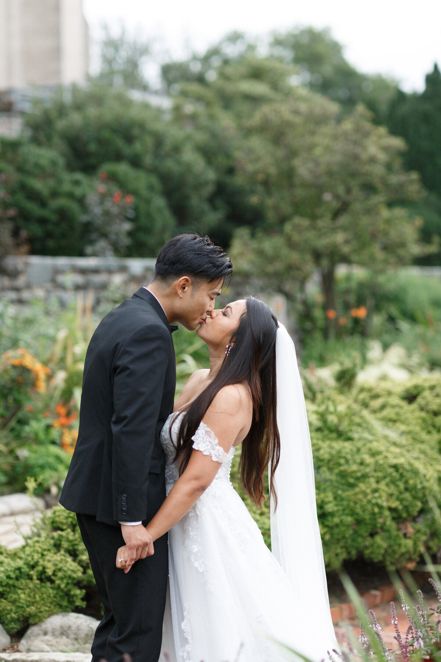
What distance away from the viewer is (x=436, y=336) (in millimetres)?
8750

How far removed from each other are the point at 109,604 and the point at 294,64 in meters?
32.3

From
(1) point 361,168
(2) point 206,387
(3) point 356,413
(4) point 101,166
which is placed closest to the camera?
(2) point 206,387

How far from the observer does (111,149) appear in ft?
38.2

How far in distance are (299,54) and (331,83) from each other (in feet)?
8.72

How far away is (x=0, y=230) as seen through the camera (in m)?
7.48

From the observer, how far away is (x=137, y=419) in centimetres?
191

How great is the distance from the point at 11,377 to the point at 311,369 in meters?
2.62

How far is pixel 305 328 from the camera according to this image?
1019 centimetres

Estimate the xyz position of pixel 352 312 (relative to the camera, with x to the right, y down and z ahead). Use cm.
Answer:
(208, -30, 909)

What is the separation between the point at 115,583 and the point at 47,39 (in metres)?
19.3

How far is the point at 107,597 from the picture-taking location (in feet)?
7.37

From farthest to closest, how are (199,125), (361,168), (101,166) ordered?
(199,125), (101,166), (361,168)

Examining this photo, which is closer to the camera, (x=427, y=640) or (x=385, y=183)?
(x=427, y=640)

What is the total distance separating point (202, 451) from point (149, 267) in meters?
6.61

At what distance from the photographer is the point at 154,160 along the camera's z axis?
1231 cm

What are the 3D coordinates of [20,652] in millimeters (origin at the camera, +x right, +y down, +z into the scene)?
(-926, 1490, 2684)

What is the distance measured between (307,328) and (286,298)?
65cm

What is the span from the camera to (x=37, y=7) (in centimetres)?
1766

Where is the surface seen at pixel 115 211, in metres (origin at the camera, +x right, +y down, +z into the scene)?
(-1.62, -1.85, 8.97)

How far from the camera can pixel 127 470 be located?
6.26ft

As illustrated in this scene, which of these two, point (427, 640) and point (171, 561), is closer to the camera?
point (427, 640)

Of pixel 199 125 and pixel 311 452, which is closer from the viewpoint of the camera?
pixel 311 452
